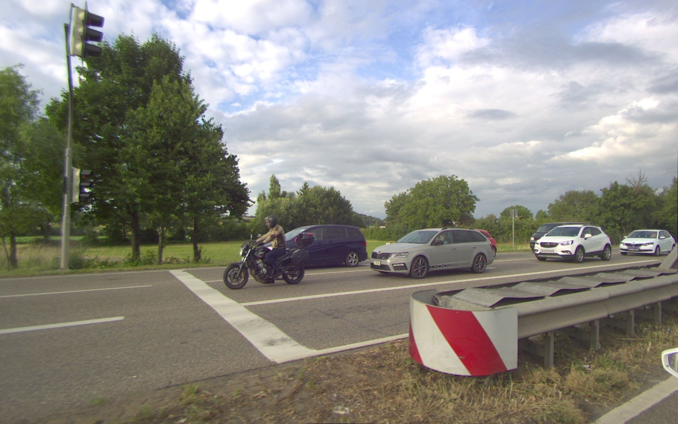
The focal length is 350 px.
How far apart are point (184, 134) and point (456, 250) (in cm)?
1452

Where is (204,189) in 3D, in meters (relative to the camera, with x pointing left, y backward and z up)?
(6.67, -16.95, 1.19)

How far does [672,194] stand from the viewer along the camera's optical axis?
2005 inches

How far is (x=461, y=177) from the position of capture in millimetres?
72419

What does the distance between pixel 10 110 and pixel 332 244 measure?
13.0m

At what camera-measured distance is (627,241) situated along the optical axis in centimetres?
1979

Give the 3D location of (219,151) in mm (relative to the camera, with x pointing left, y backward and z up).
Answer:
(7338, -20846, 3616)

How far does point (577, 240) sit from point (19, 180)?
23577 millimetres

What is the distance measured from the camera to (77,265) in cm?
1255

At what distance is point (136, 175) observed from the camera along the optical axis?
49.1ft

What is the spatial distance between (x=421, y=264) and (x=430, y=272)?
2.25 ft

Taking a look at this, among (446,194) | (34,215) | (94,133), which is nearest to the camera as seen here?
(34,215)

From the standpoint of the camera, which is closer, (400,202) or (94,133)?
(94,133)

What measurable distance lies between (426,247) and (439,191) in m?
63.3

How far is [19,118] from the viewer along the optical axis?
13.6 metres

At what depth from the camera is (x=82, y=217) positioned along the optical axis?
19796 mm

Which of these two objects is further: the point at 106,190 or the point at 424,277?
the point at 106,190

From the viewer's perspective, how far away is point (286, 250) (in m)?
8.79

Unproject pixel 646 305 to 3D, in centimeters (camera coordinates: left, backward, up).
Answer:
(-533, -607, -153)

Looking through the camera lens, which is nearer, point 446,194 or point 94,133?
point 94,133

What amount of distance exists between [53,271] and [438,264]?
39.6 ft

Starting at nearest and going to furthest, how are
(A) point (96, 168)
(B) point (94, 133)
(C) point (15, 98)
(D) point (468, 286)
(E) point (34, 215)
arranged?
(D) point (468, 286), (C) point (15, 98), (E) point (34, 215), (A) point (96, 168), (B) point (94, 133)

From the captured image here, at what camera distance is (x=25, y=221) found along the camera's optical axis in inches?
566
